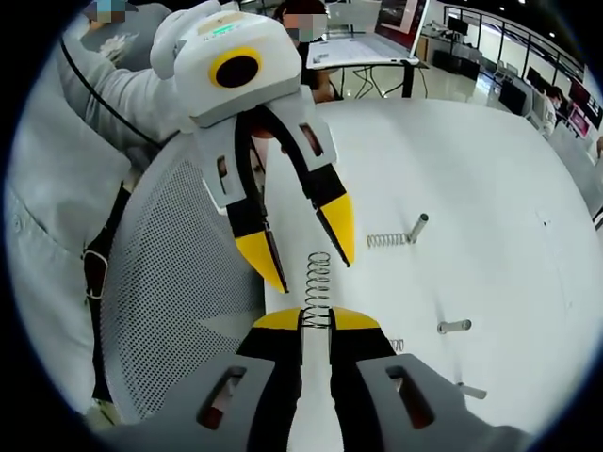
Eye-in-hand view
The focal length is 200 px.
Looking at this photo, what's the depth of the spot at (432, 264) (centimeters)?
About 22.7 centimeters.
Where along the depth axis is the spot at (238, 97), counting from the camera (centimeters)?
Looks like 9.4 centimeters.
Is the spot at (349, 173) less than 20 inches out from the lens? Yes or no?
yes
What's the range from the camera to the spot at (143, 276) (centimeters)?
I'd estimate 14.6 centimeters.
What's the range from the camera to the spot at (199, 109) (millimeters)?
Roughly 89 millimeters.
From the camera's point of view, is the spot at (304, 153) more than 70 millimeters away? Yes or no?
yes
